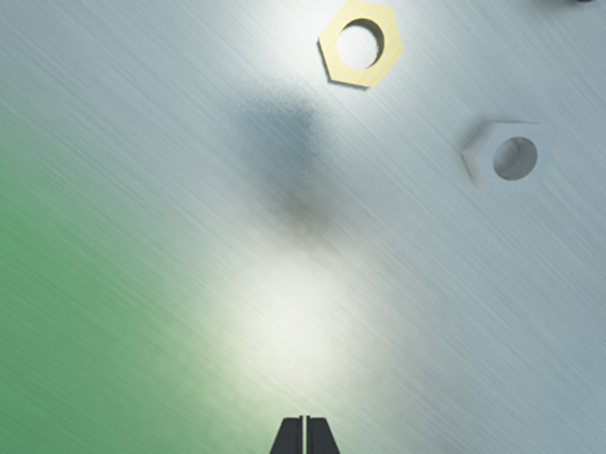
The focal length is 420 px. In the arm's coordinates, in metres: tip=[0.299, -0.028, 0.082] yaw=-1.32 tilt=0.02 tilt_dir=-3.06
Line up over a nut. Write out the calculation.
Nut: pixel (383, 32)
Where the gripper would land: (304, 317)
Gap right in the image ≈ 0.027 m
Gap up in the image ≈ 0.118 m
Image right, in the arm's axes = (cos(yaw), sin(yaw)) = (cos(-1.32), sin(-1.32)) = (0.248, -0.969)
Image up, in the arm's axes = (-sin(yaw), cos(yaw)) = (0.969, 0.248)
Move = gap right × image right + gap up × image up = 0.027 × (0.248, -0.969) + 0.118 × (0.969, 0.248) = (0.121, 0.003) m
New position = tip + move = (0.299, -0.028) + (0.121, 0.003) = (0.420, -0.025) m
Distance to move = √(0.121² + 0.003²) = 0.121 m
Already lined up (within 0.02 m)? 0.121 ≥ 0.02, so no
